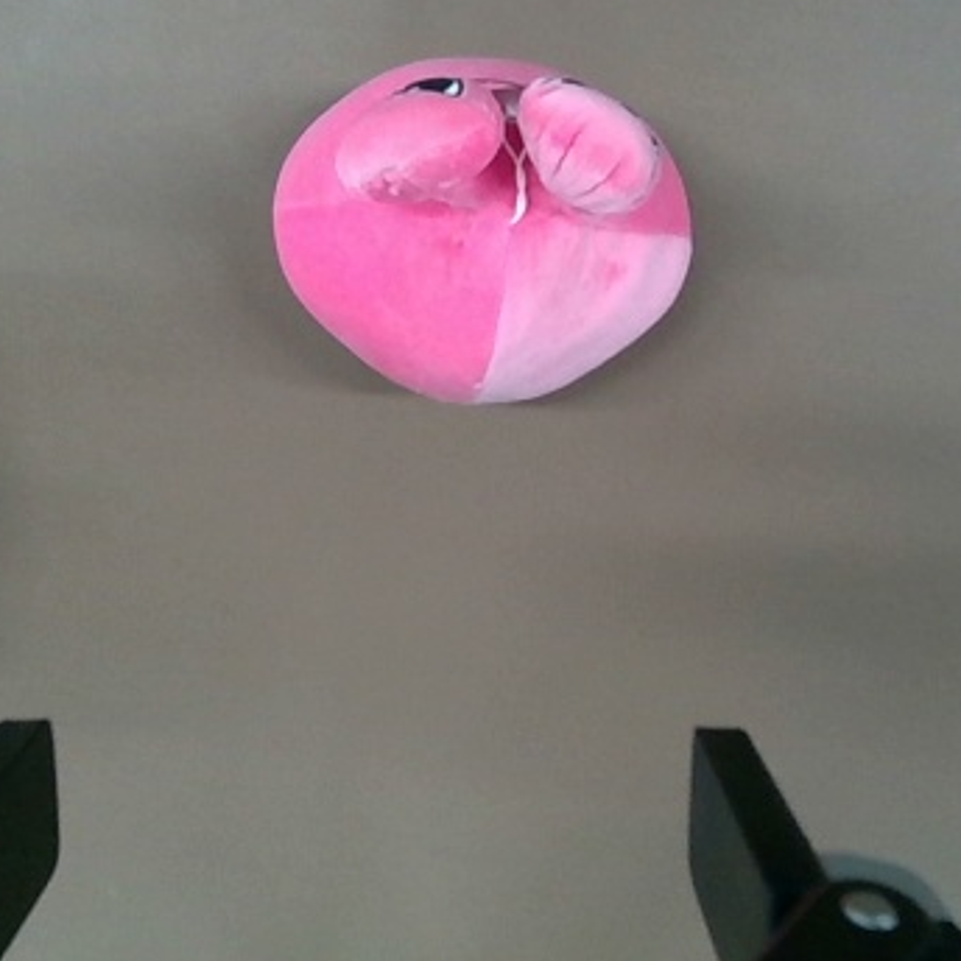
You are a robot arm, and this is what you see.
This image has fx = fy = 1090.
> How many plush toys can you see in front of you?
Just one
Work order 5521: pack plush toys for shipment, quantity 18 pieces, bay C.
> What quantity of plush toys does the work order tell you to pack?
18 pieces
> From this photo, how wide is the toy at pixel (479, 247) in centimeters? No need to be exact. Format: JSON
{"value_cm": 16}
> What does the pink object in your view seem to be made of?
Soft plush fabric
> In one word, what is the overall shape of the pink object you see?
Round
